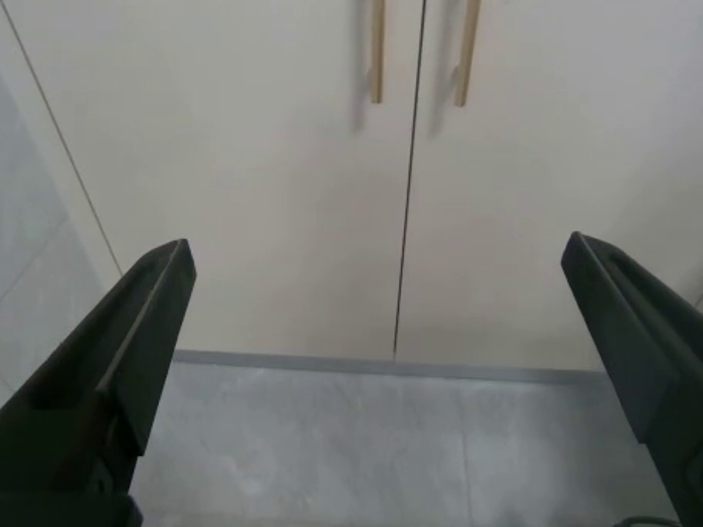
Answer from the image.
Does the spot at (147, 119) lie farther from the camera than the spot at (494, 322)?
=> nope
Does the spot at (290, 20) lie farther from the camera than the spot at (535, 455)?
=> nope
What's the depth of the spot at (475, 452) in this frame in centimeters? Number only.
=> 80.2
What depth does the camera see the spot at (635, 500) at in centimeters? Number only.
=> 75.4
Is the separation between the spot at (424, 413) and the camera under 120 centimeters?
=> yep
